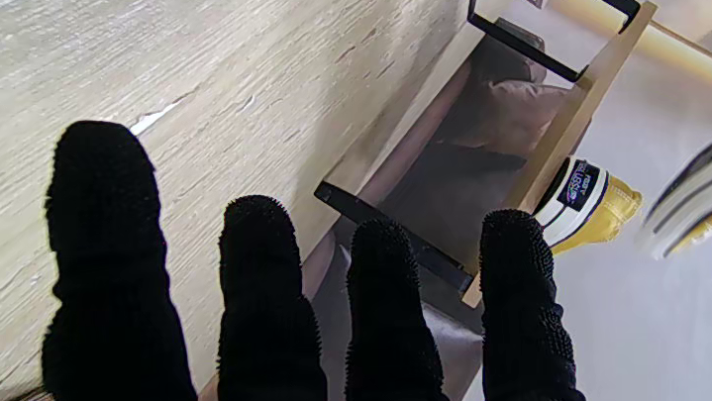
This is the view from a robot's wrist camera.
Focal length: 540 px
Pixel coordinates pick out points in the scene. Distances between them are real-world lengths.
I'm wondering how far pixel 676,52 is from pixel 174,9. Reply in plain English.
Somewhere around 1034 millimetres.

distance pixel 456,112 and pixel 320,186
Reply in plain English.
The distance is about 361 millimetres.

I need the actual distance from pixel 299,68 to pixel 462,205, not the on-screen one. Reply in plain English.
Estimated: 448 millimetres.

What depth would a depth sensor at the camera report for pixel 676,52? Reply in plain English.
Its depth is about 957 millimetres.

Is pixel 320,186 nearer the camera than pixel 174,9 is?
nope

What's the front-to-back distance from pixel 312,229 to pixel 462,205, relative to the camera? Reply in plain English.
Around 135 millimetres deeper.

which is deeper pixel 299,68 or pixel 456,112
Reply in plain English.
Pixel 456,112 is the farther one.

